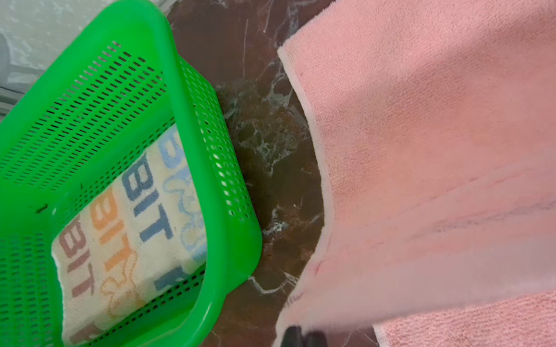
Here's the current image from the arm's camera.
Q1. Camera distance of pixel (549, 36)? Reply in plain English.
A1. The estimated depth of pixel (549, 36) from the camera is 0.183 m.

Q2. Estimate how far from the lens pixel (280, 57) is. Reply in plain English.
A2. Pixel (280, 57) has a depth from the camera of 0.300 m.

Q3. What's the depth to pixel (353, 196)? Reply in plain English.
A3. Along the camera's viewing axis, pixel (353, 196) is 0.241 m out.

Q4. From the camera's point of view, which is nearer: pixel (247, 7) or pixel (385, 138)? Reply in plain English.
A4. Between pixel (385, 138) and pixel (247, 7), the nearer to the camera turns out to be pixel (385, 138).

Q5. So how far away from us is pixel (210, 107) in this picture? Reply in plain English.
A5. Pixel (210, 107) appears at a camera distance of 0.291 m.

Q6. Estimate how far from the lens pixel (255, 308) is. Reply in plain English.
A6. The range from the camera to pixel (255, 308) is 0.288 m.

